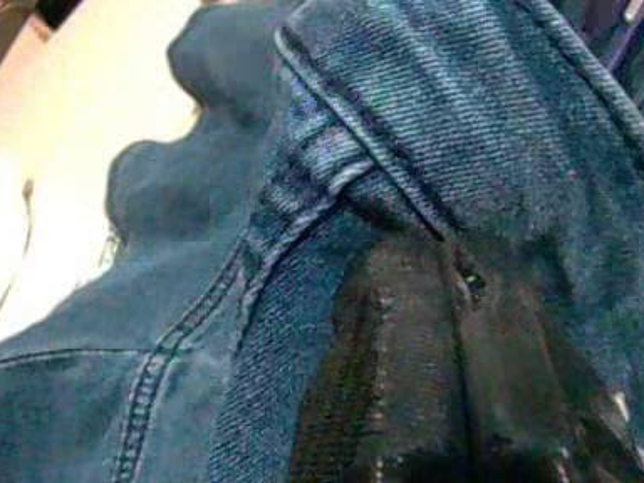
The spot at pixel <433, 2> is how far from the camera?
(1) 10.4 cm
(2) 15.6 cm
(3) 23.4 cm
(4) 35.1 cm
(1) 10.4 cm
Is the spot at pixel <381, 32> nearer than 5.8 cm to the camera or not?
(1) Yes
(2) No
(2) No
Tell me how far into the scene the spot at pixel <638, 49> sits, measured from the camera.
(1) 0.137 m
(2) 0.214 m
(2) 0.214 m
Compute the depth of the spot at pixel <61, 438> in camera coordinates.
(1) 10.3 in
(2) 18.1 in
(1) 10.3 in
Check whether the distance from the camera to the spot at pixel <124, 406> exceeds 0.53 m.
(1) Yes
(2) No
(2) No
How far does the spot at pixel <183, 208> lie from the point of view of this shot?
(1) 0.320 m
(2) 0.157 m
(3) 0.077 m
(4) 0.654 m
(1) 0.320 m
